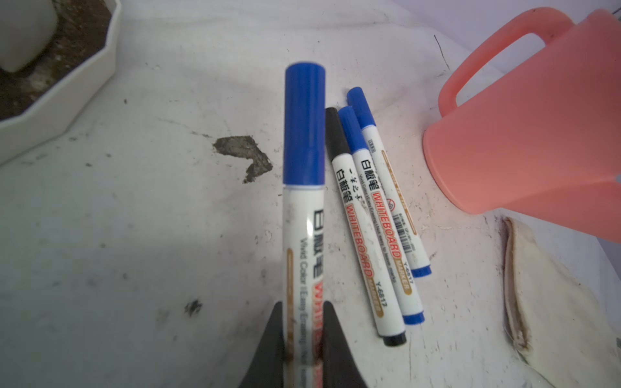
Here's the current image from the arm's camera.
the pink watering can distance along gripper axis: 8.4 centimeters
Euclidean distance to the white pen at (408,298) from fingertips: 6.7 centimeters
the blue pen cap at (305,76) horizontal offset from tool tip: 0.1 centimeters right
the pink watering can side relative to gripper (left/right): right
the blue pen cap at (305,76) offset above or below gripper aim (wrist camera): 8.7 centimeters up
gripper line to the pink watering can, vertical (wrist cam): 4.3 centimeters up
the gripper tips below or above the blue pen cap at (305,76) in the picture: below
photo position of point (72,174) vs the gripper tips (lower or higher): higher
